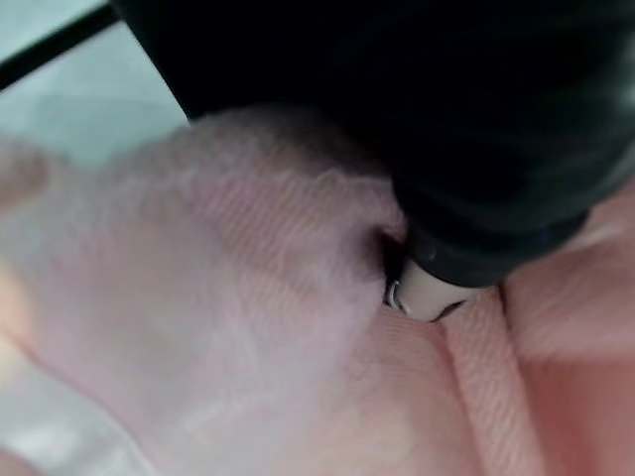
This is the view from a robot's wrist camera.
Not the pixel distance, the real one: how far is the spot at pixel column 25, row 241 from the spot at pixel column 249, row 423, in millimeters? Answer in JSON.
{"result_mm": 128}
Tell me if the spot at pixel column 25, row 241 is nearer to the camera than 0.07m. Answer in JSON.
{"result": false}
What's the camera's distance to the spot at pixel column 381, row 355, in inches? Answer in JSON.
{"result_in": 5.0}
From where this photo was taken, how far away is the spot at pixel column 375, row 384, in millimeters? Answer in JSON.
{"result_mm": 122}
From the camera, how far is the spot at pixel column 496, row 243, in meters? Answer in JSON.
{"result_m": 0.083}
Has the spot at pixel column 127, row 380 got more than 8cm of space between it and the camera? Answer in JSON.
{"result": true}
